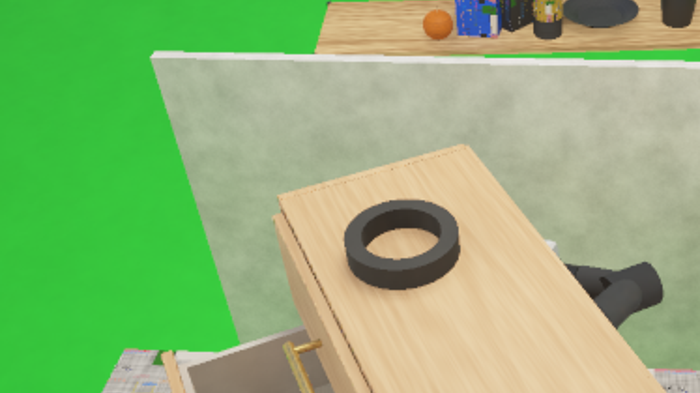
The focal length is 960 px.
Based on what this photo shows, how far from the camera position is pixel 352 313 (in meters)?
0.867

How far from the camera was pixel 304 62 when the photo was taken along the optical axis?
1.544m

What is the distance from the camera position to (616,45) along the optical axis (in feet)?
6.357

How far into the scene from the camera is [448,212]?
92.9 centimetres

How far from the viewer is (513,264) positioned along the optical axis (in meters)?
0.890

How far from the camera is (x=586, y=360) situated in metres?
0.778
